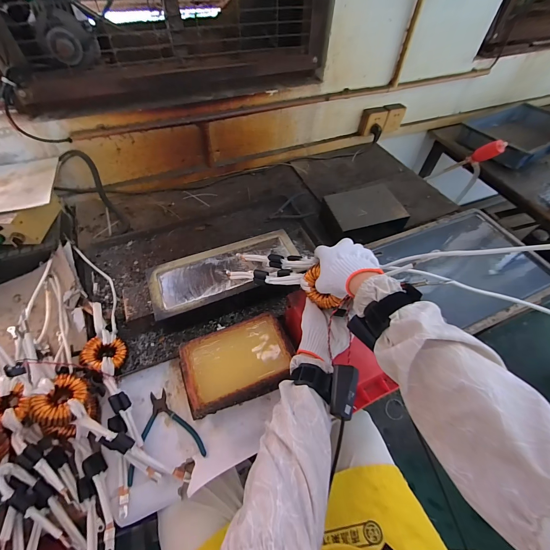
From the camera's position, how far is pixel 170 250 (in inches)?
29.86

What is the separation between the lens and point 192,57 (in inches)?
29.00

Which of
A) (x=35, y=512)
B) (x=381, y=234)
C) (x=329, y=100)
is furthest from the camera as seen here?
(x=329, y=100)

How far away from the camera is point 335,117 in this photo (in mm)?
1017

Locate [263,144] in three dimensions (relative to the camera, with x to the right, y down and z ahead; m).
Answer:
(-0.040, -0.468, 0.990)

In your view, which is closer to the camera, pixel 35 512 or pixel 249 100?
pixel 35 512

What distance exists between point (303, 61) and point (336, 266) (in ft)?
2.545

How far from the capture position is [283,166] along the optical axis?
1.026m

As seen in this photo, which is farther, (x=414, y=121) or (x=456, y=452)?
(x=414, y=121)

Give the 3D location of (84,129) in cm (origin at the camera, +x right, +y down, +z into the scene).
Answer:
(-52.2, -39.9, 75.7)

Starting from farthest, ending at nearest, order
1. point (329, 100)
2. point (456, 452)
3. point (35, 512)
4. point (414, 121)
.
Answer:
point (414, 121) > point (329, 100) > point (35, 512) > point (456, 452)

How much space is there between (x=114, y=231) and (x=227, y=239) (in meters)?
0.338

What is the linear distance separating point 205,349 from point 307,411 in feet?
0.840

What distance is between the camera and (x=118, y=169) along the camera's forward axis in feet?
2.817

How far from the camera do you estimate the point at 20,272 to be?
0.707 meters

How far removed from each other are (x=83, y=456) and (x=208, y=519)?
0.790ft

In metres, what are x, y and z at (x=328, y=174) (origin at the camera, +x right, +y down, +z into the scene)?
(0.203, -0.376, 1.036)

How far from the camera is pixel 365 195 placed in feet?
2.717

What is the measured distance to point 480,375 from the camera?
24.2 centimetres

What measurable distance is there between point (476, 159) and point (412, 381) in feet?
3.840

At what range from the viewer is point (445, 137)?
1.266m

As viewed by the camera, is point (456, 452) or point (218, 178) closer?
point (456, 452)

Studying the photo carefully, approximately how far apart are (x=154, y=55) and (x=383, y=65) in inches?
28.91
